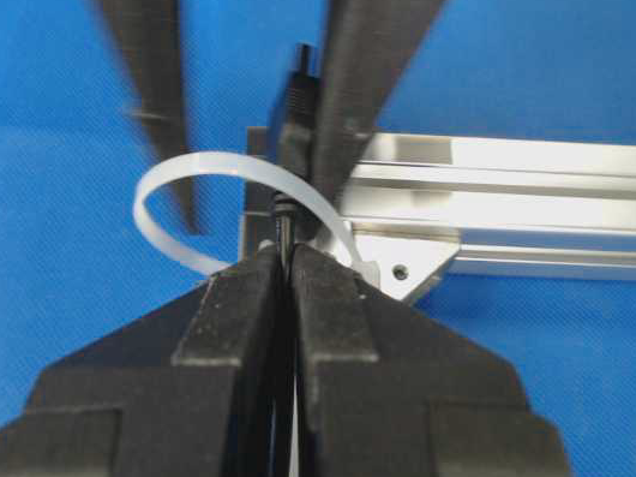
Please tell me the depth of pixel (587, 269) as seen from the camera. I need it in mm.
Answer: 220
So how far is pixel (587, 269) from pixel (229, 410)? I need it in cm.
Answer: 16
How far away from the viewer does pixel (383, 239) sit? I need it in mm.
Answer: 202
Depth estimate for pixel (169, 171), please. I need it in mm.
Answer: 140
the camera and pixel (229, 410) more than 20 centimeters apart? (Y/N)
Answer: N
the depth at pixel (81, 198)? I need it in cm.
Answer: 23
